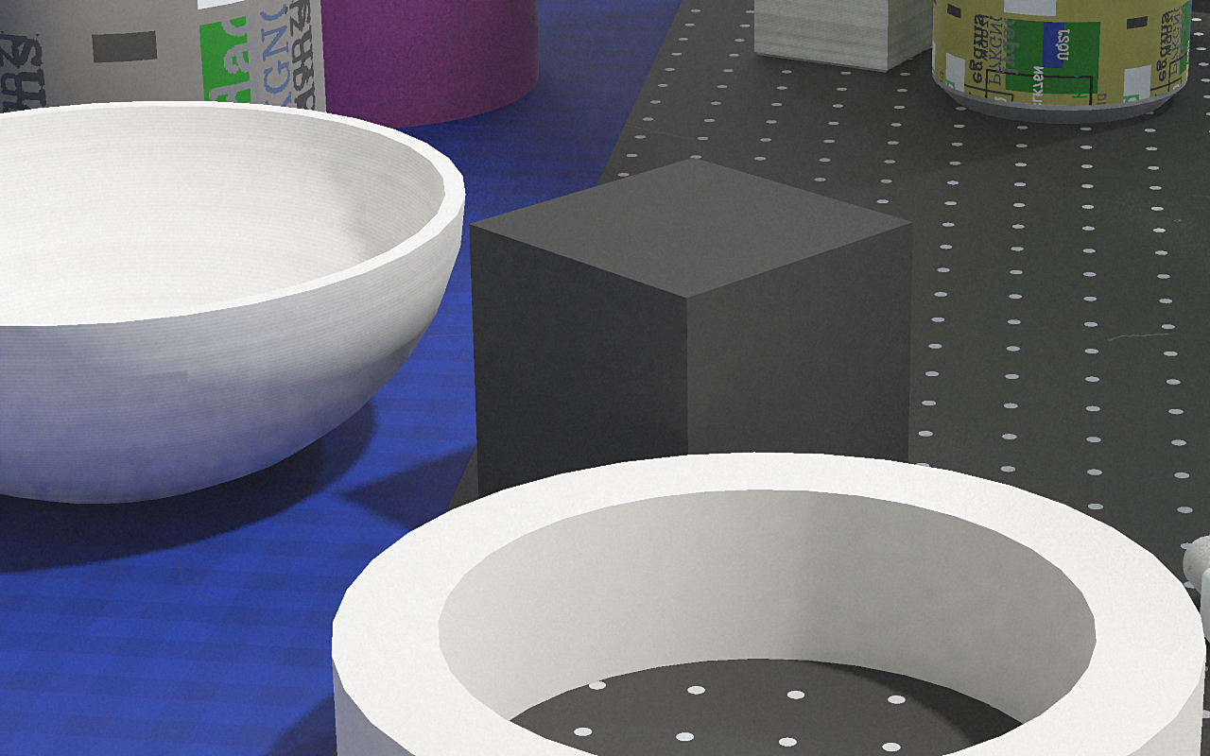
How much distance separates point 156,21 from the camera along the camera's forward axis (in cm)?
52.6

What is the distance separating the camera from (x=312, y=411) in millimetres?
437

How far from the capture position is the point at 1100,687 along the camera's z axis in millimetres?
338

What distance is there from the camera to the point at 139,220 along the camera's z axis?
509 mm

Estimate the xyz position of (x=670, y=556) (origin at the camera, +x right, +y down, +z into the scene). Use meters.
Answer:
(0.008, 0.023, 0.393)

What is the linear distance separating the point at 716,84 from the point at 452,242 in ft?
0.701

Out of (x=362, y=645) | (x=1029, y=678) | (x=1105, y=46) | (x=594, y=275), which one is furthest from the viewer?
(x=1105, y=46)

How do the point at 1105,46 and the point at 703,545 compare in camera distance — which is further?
the point at 1105,46

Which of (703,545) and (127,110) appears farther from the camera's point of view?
(127,110)

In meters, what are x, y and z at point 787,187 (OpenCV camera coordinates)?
(0.026, -0.028, 0.443)

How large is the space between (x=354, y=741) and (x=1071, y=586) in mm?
88

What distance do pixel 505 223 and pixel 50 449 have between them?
7.0cm

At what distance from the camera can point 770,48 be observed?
26.54 inches

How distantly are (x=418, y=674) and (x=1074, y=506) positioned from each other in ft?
0.442

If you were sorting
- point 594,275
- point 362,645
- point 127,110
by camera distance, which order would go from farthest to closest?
point 127,110 → point 594,275 → point 362,645

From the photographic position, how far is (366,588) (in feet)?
1.198

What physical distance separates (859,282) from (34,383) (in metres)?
0.113

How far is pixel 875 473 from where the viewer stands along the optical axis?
0.395 meters

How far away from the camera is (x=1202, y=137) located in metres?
0.613

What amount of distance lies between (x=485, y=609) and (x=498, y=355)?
0.066 metres

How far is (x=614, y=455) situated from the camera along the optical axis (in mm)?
419

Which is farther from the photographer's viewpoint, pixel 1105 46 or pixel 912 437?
pixel 1105 46

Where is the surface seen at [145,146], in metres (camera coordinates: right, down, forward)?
(-0.076, -0.038, 0.509)
